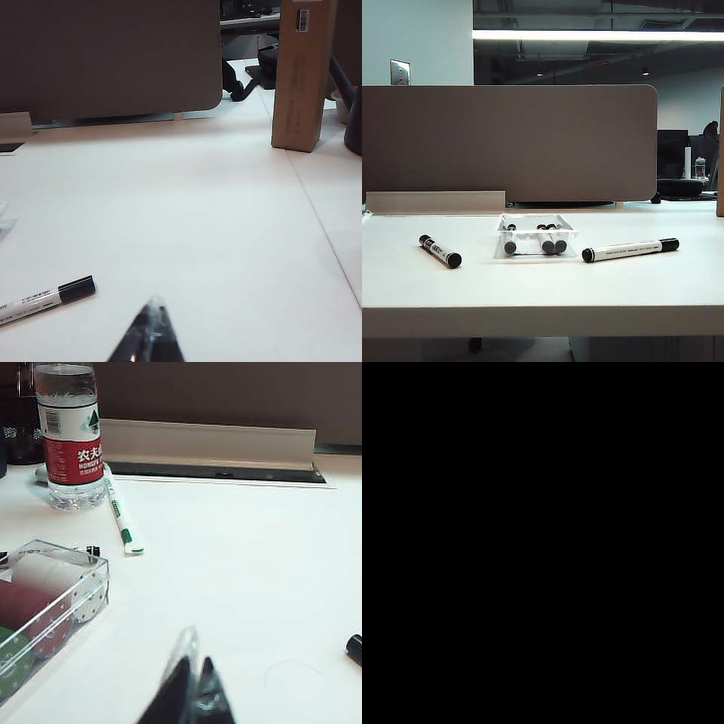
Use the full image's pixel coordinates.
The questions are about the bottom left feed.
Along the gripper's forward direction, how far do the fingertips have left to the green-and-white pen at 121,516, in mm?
372 mm

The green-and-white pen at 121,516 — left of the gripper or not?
yep

